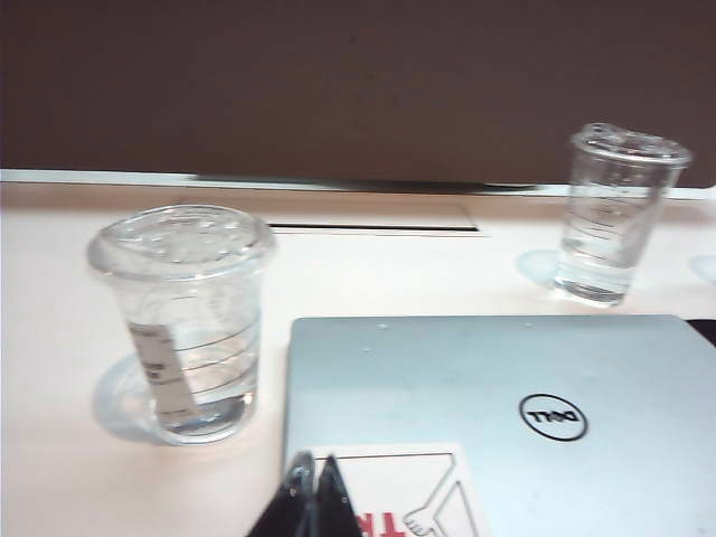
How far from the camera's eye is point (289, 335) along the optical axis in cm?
41.3

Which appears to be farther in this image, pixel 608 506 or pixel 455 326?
pixel 455 326

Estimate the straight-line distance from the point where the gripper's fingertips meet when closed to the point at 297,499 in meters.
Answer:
0.013

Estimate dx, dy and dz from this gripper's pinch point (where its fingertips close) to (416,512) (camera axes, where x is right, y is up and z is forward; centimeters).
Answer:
(3.3, -8.2, 15.6)

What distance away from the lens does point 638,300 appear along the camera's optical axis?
0.499 metres

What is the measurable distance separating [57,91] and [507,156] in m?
0.597

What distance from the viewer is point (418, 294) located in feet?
1.581

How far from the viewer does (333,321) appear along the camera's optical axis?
0.397 m

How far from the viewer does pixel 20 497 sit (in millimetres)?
267

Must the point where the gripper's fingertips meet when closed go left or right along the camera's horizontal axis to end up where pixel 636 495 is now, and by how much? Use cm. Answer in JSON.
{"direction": "right", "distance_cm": 15.1}

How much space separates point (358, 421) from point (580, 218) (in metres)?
0.286

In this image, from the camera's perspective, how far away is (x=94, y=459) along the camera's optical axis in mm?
293

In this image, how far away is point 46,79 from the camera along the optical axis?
0.624 meters

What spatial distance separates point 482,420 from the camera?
0.311 meters

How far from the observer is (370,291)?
483mm

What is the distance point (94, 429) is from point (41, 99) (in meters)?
0.508

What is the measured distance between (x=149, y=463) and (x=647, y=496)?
0.273 m

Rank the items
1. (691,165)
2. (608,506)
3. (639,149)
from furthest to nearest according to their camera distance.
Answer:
(691,165) > (639,149) > (608,506)

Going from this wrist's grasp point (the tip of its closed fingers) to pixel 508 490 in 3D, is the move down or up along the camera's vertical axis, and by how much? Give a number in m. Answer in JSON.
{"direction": "down", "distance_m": 0.077}

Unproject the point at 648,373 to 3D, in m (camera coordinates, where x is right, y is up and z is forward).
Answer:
(0.199, -0.073, 0.362)

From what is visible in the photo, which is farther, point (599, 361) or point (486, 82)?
point (486, 82)

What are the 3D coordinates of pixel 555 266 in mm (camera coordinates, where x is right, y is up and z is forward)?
(205, 3, 555)

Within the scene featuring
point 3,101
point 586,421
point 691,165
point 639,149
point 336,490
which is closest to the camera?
point 336,490

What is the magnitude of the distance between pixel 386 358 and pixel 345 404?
0.056 metres

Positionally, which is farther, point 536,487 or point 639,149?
point 639,149

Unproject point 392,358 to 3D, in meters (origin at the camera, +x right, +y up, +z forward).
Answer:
(0.017, -0.063, 0.360)

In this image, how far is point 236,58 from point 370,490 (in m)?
0.553
